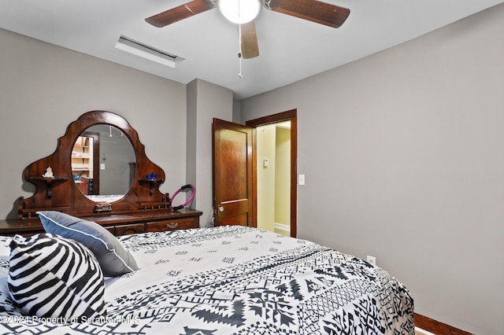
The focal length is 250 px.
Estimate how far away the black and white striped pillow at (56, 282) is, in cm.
73.1
